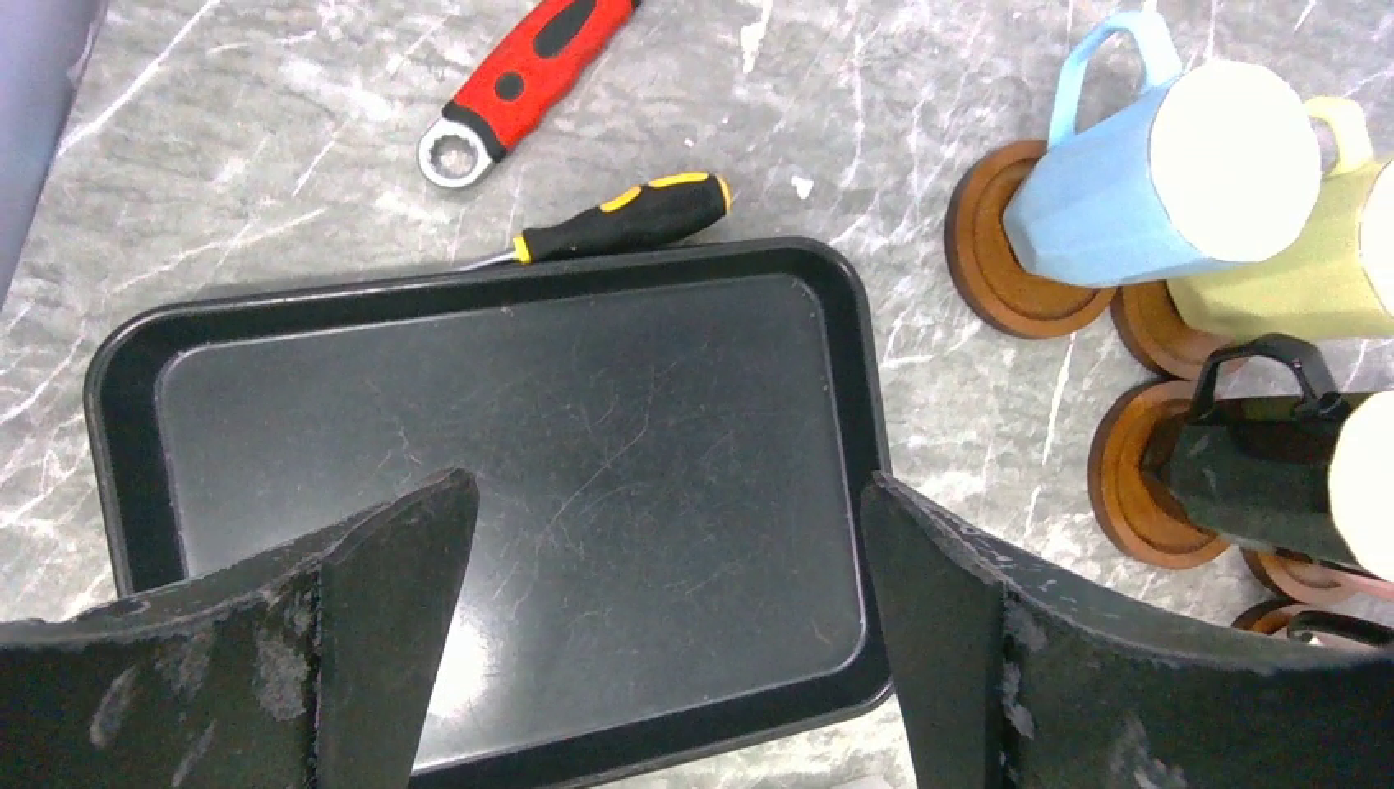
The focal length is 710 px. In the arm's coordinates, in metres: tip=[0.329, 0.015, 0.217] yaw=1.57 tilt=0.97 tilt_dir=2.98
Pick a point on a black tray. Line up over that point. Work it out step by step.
Black tray: pixel (646, 390)
Where the gripper would land: (588, 458)
Error right in the picture: about 0.028 m
Error up in the picture: about 0.034 m
Picture right, in the arm's axes = (cos(yaw), sin(yaw)) = (cos(1.57), sin(1.57)) = (0.001, 1.000)
Picture up, in the arm's axes = (-sin(yaw), cos(yaw)) = (-1.000, 0.001)
Move = error right * picture right + error up * picture up = 0.028 * (0.001, 1.000) + 0.034 * (-1.000, 0.001) = (-0.034, 0.028) m
Target = tip + move = (0.329, 0.015) + (-0.034, 0.028) = (0.295, 0.043) m
Distance to move = sqrt((-0.034)^2 + 0.028^2) = 0.044 m
Lined up already (within 0.02 m)? 0.044 >= 0.02, so no
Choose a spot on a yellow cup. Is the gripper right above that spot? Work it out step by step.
Yellow cup: pixel (1314, 295)
Where the gripper would land: (588, 458)
Error right in the picture: about 0.323 m
Error up in the picture: about 0.078 m
Picture right, in the arm's axes = (cos(yaw), sin(yaw)) = (cos(1.57), sin(1.57)) = (0.001, 1.000)
Picture up, in the arm's axes = (-sin(yaw), cos(yaw)) = (-1.000, 0.001)
Move = error right * picture right + error up * picture up = 0.323 * (0.001, 1.000) + 0.078 * (-1.000, 0.001) = (-0.078, 0.323) m
Target = tip + move = (0.329, 0.015) + (-0.078, 0.323) = (0.251, 0.338) m
Distance to move = sqrt((-0.078)^2 + 0.323^2) = 0.332 m
Lined up (within 0.02 m)? 0.332 >= 0.02, so no
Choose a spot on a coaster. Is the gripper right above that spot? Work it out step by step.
Coaster: pixel (1144, 521)
Where the gripper would land: (588, 458)
Error right in the picture: about 0.316 m
Error up in the picture: about -0.036 m
Picture right, in the arm's axes = (cos(yaw), sin(yaw)) = (cos(1.57), sin(1.57)) = (0.001, 1.000)
Picture up, in the arm's axes = (-sin(yaw), cos(yaw)) = (-1.000, 0.001)
Move = error right * picture right + error up * picture up = 0.316 * (0.001, 1.000) + (-0.036) * (-1.000, 0.001) = (0.036, 0.316) m
Target = tip + move = (0.329, 0.015) + (0.036, 0.316) = (0.365, 0.331) m
Distance to move = sqrt(0.036^2 + 0.316^2) = 0.318 m
Lined up (within 0.02 m)? 0.318 >= 0.02, so no
